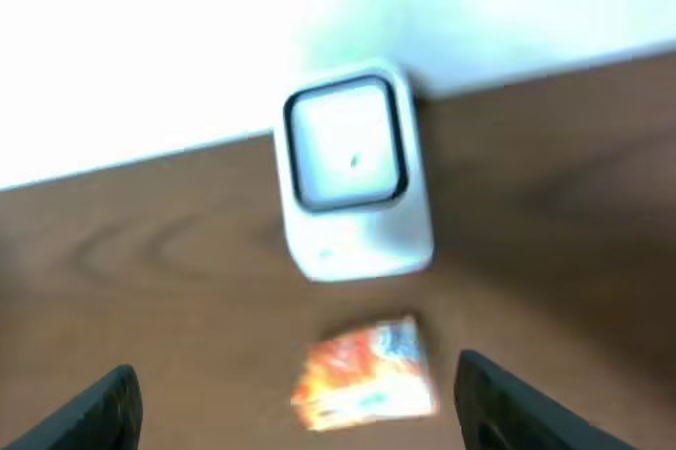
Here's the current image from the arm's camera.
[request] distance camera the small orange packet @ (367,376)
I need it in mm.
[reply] That's 282 millimeters.
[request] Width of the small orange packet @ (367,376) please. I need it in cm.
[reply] Around 6.1 centimeters across.
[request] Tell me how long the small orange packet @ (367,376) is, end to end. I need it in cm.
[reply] Estimated 9.3 centimeters.
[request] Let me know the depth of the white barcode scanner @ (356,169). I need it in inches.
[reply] Around 10.7 inches.
